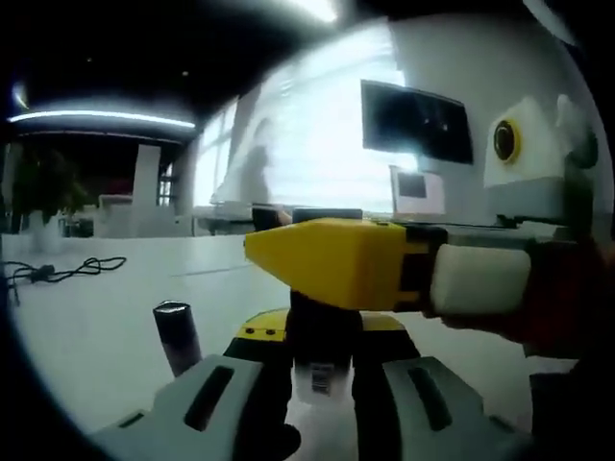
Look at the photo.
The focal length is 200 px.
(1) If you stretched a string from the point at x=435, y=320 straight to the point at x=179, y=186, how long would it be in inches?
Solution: About 224.7 in, straight-line.
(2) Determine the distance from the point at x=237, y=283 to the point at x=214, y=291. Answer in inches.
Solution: approx 2.4 in
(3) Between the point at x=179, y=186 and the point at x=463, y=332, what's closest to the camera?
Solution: The point at x=463, y=332.
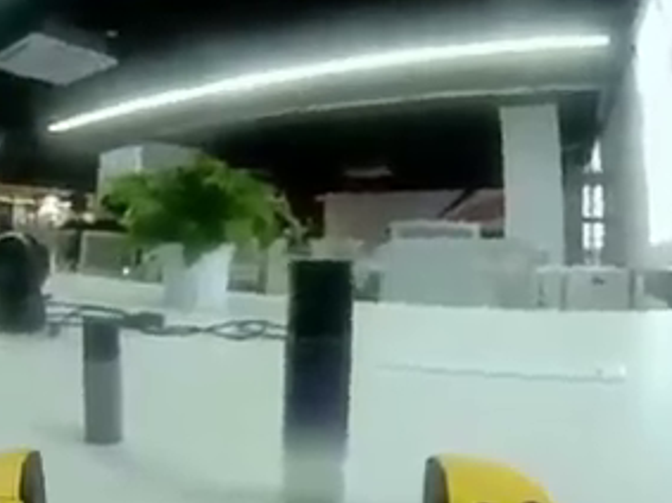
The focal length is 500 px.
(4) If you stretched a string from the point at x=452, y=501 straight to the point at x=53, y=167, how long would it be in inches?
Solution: About 213.9 in, straight-line.
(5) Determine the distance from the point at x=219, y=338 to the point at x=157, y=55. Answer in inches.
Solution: approx 146.6 in
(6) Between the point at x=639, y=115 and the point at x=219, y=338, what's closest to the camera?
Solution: The point at x=219, y=338.
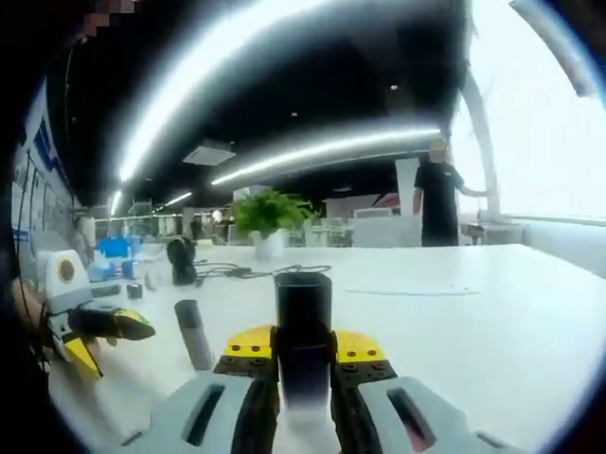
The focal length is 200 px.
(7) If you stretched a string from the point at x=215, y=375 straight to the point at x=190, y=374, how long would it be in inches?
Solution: About 6.4 in, straight-line.
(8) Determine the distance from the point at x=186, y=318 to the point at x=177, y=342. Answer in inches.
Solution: approx 4.0 in
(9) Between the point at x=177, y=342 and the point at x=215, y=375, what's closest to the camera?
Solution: The point at x=215, y=375.
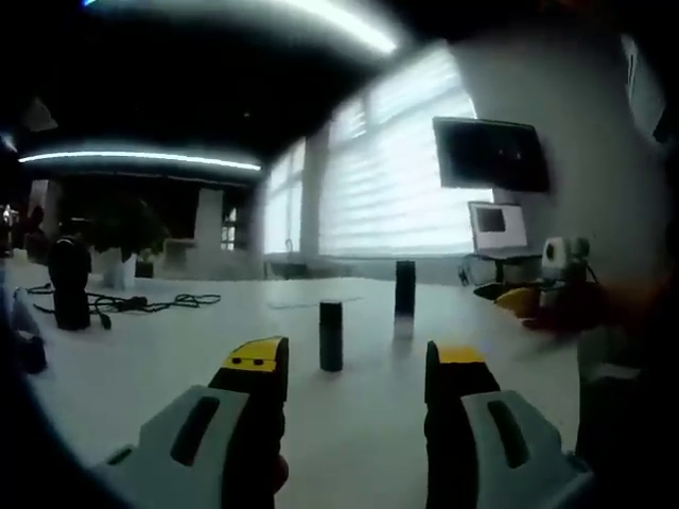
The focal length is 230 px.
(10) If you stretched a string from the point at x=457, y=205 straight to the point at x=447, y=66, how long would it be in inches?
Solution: About 51.2 in, straight-line.
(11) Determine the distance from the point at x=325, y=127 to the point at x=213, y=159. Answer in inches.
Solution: approx 78.9 in
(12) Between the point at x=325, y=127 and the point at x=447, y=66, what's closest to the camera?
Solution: The point at x=447, y=66.
